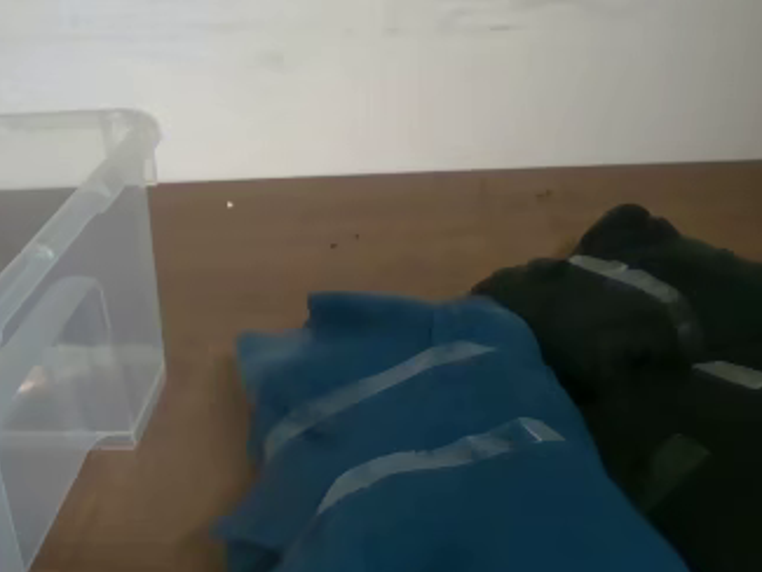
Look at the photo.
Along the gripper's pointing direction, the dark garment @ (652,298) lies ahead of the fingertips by 24.6 centimetres.
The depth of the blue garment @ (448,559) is 19.9 centimetres.
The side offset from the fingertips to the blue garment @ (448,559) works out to 2.5 centimetres to the right.
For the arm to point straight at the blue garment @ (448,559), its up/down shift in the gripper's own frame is 8.3 centimetres down.
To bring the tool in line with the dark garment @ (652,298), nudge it right.
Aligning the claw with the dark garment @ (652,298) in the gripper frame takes 14.0 centimetres to the right and 9.4 centimetres down.
